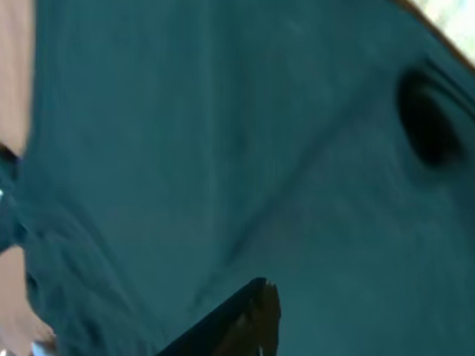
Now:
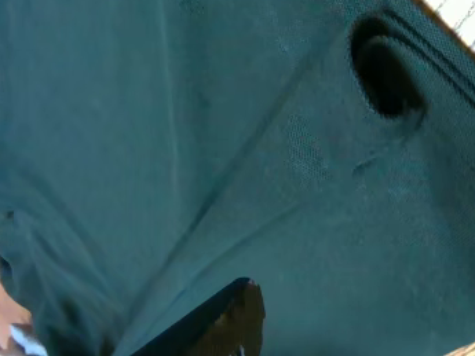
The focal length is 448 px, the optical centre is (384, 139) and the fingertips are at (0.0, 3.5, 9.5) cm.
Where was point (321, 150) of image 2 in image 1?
[360, 193]
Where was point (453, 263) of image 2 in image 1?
out of view
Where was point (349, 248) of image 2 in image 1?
[380, 286]
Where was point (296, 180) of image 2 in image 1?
[333, 221]
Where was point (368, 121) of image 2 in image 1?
[408, 166]
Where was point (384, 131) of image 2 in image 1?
[424, 176]
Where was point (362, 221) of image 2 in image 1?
[394, 262]
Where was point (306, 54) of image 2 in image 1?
[347, 101]
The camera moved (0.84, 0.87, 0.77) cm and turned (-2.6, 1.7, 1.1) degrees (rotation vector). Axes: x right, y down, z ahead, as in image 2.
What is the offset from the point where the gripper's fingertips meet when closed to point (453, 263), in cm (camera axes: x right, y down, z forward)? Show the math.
In image 1: out of view, so can't triangulate
Depth ≈ 15.4 cm
Right of the camera = (x − centre x) × depth ÷ focal length = (453 − 384) × 15.4 ÷ 448 = 2.4 cm
Down from the camera = (y − centre y) × depth ÷ focal length = (263 − 139) × 15.4 ÷ 448 = 4.3 cm
From the fingertips = (right, down, depth) − fingertips = (2.4, 4.3, 15.4) − (0.0, 3.5, 9.5) = (2.4, 0.8, 5.9) cm
Would closing now pinch that exact spot? no
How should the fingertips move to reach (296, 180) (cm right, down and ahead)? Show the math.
In image 1: (333, 221)
Lens distortion: small
Corrected for the turn = (333, 221) rotated by (2.6, -1.7, -1.1) degrees = (321, 202)
Disparity in x = 321 − 296 = 25 px
Pixels from centre = 321 − 384 = -63 px
Depth = (focal length × move right − pixels from centre × move ahead) ÷ disparity = (448 × 0.84 − (-63) × 0.77) ÷ 25 = (376.32 − (-48.51)) ÷ 25 = 424.83 ÷ 25 = 17.0 cm
Right of the camera = (x − centre x) × depth ÷ focal length = (296 − 384) × 17.0 ÷ 448 = -3.3 cm
Down from the camera = (y − centre y) × depth ÷ focal length = (180 − 139) × 17.0 ÷ 448 = 1.6 cm
From the fingertips = (right, down, depth) − fingertips = (-3.3, 1.6, 17.0) − (0.0, 3.5, 9.5) = (-3.3, -1.9, 7.5) cm
Would closing now pinch that exact spot? no
